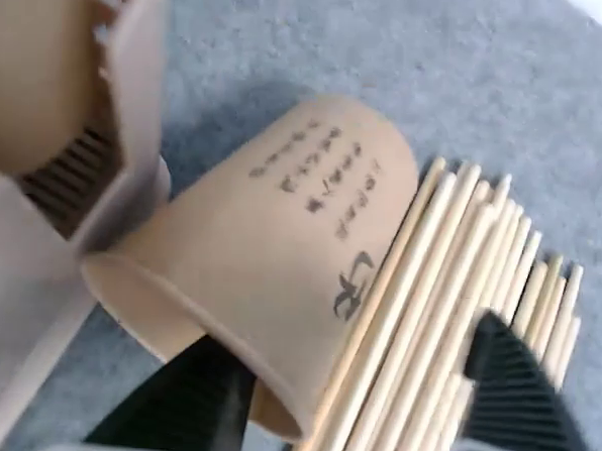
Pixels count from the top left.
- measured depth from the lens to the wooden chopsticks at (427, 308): 18.7 cm
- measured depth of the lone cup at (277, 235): 11.2 cm
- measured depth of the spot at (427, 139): 21.2 cm
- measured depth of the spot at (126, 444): 7.8 cm
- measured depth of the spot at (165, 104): 17.8 cm
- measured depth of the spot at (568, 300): 21.2 cm
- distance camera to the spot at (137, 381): 15.2 cm
